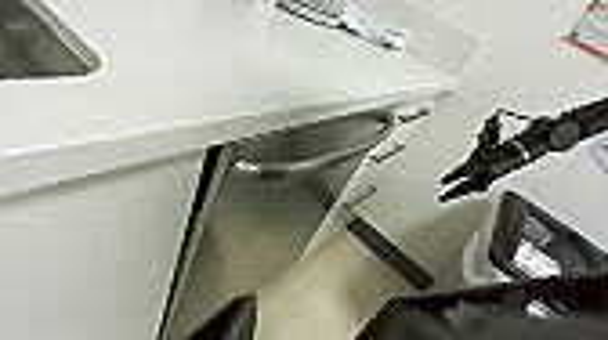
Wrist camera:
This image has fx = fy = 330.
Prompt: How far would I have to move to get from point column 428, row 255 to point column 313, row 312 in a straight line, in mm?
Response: Around 610 millimeters.

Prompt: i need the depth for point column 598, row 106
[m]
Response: Around 0.639 meters.

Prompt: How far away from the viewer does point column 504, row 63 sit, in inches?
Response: Around 45.5 inches.

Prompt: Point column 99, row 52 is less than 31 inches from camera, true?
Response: Yep.

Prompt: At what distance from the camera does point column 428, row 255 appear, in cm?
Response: Around 151.6 centimeters.

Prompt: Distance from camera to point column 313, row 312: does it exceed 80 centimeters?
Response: Yep.

